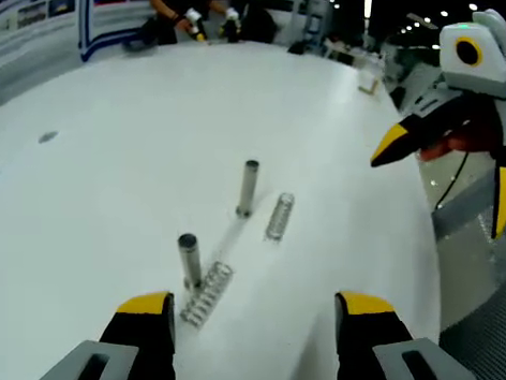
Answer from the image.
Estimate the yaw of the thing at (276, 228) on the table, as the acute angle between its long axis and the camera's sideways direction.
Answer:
70 degrees
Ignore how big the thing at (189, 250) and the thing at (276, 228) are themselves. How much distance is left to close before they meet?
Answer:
7.2cm
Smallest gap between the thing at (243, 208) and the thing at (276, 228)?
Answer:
1.9cm
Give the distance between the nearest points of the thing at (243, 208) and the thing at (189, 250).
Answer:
7.4cm
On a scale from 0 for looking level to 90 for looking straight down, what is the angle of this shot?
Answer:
42 degrees
